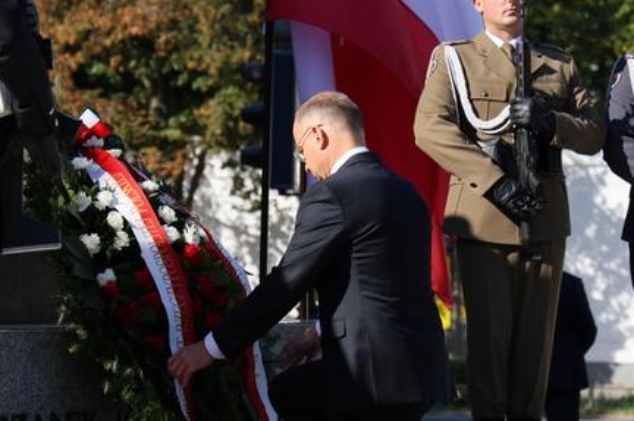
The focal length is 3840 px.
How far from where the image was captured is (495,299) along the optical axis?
14646 mm

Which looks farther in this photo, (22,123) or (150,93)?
(150,93)

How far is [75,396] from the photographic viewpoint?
13.8m

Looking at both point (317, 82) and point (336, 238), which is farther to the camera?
point (317, 82)

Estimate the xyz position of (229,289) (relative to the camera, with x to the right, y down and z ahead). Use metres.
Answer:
(-0.32, 0.29, 14.01)

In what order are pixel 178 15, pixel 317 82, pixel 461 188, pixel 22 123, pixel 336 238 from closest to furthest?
1. pixel 22 123
2. pixel 336 238
3. pixel 461 188
4. pixel 317 82
5. pixel 178 15

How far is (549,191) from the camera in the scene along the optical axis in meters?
14.9

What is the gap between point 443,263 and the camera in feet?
57.5

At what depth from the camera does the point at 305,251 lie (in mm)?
12490

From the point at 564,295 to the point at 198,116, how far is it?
32.9 metres

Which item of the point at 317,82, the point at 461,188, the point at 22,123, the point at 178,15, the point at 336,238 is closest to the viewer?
the point at 22,123

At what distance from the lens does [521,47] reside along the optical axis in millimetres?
15035

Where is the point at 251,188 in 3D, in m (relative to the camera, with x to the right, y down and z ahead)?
(-1.01, -0.34, 59.63)

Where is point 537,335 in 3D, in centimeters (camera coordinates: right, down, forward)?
(85, 48, 1480)

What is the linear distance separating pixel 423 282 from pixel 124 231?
1392 mm

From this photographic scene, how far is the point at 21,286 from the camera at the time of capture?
564 inches

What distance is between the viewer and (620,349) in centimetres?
4854

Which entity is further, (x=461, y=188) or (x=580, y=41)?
(x=580, y=41)

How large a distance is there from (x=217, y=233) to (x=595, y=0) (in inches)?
288

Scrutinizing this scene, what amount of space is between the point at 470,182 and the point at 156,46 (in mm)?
41414

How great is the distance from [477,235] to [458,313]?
3973cm

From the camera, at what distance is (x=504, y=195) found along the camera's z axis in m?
14.4

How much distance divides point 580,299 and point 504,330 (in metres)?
9.76
